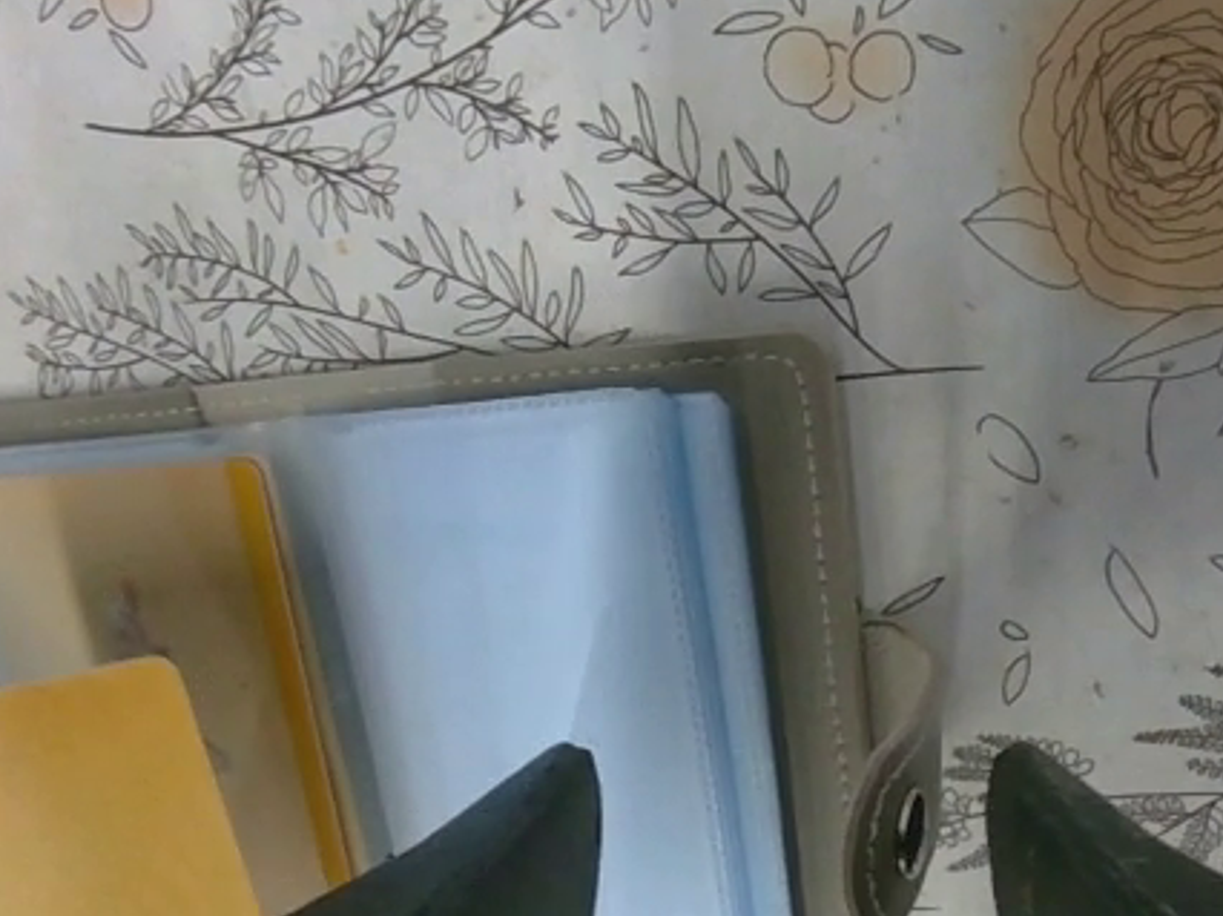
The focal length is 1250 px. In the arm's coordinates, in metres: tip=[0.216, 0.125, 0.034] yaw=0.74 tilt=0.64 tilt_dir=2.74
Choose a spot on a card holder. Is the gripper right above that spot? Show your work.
Card holder: pixel (851, 670)
Going straight down, the gripper lands at: (850, 695)
Gap right in the image ≈ 0.000 m
Gap up in the image ≈ 0.003 m
Image right, in the arm's axes = (cos(yaw), sin(yaw)) = (cos(0.74), sin(0.74)) = (0.738, 0.674)
Image up, in the arm's axes = (-sin(yaw), cos(yaw)) = (-0.674, 0.738)
Move = gap right * image right + gap up * image up = 0.000 * (0.738, 0.674) + 0.003 * (-0.674, 0.738) = (-0.002, 0.002) m
Goal = tip + move = (0.216, 0.125) + (-0.002, 0.002) = (0.214, 0.127) m
Length of the move = sqrt((-0.002)^2 + 0.002^2) = 0.003 m
Lined up (within 0.02 m)? 0.003 < 0.02, so yes
